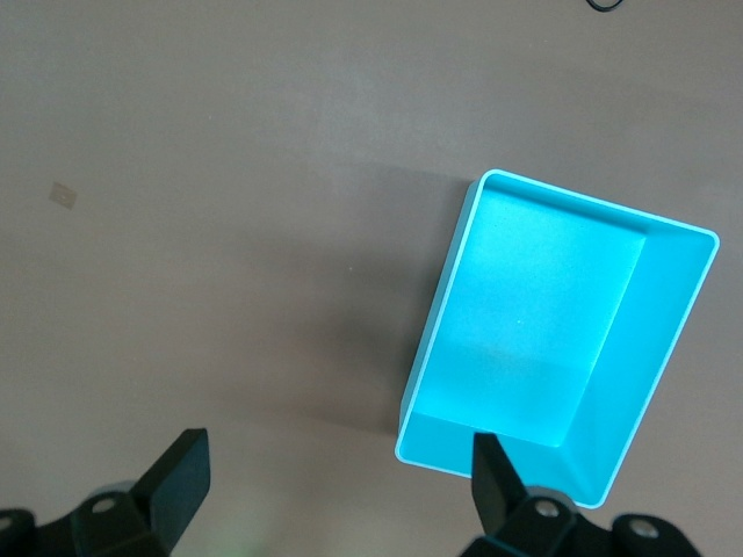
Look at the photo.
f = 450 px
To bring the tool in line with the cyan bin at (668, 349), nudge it right.
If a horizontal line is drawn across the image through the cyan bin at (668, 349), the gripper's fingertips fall below it.
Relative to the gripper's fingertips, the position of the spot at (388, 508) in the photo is lower.
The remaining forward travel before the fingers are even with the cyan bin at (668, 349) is 11 inches.
